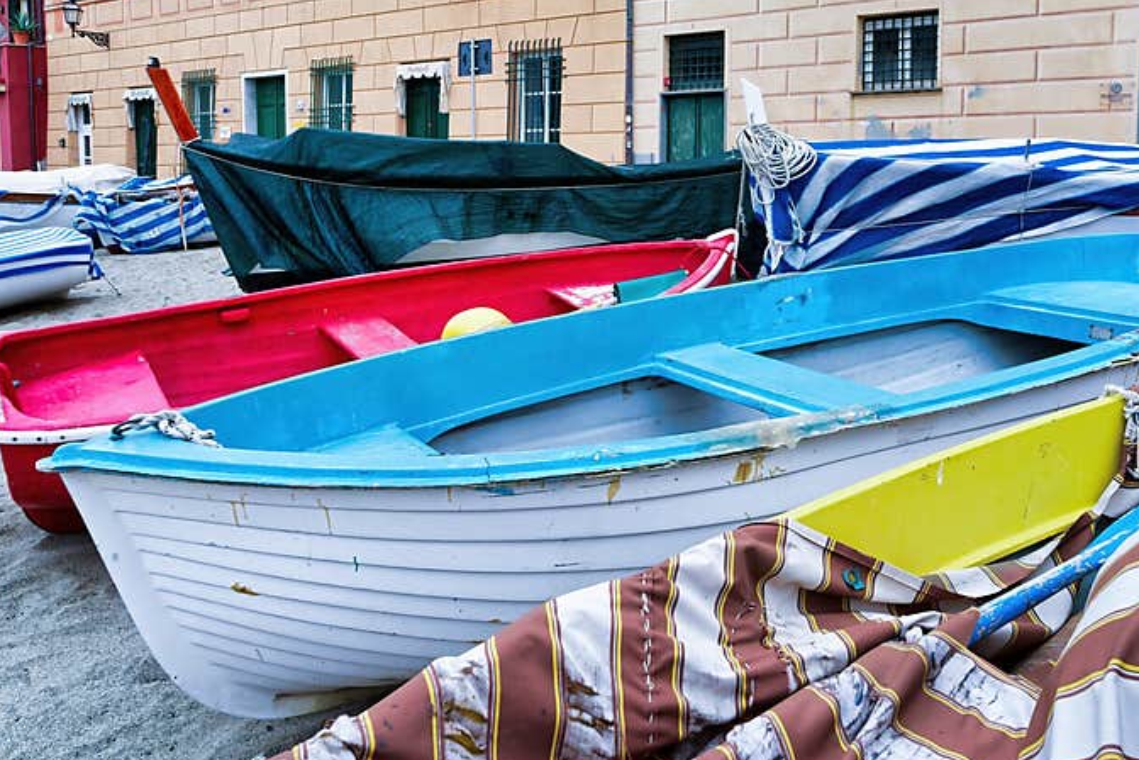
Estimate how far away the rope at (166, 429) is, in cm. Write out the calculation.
Opposite edges: (110, 430), (217, 439)
Real size ≈ 23.6 cm
Apparent size = √((217 - 110)² + (439 - 430)²) = 107 px
Focal length ≈ 1160 px
Distance from the camera = focal length · real size / apparent size = 1160 · 23.6 / 107 = 255.9 cm
